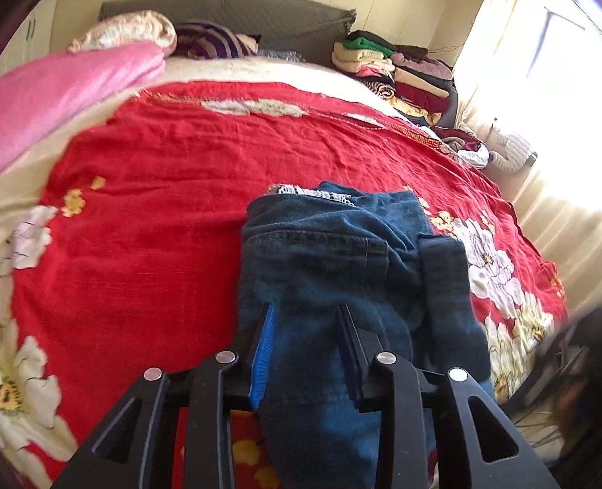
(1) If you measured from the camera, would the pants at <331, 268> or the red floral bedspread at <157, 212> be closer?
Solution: The pants.
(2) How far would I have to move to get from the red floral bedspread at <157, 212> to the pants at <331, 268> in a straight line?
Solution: 15 centimetres.
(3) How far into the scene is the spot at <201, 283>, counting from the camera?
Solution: 15 centimetres.
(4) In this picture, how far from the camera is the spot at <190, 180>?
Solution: 21 centimetres.
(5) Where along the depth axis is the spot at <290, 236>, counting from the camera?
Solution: 14 centimetres.
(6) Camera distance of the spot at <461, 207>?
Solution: 33 centimetres.
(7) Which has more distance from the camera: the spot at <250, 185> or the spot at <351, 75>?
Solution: The spot at <351, 75>.
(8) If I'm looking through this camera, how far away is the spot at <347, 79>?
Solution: 109 centimetres.
